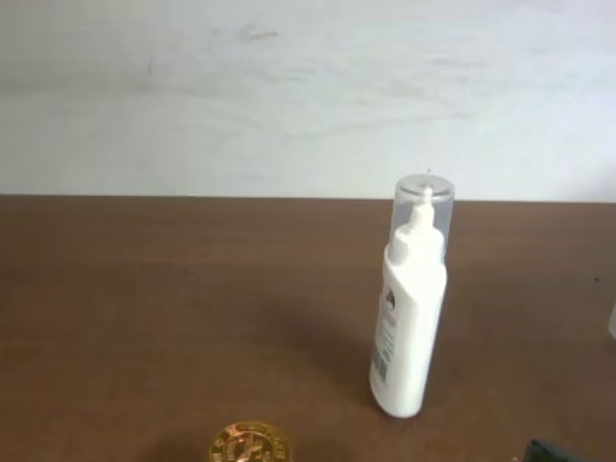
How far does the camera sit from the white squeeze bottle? It's roughly 11.7 inches from the lens.
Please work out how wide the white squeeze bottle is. That'd be about 1.3 inches.
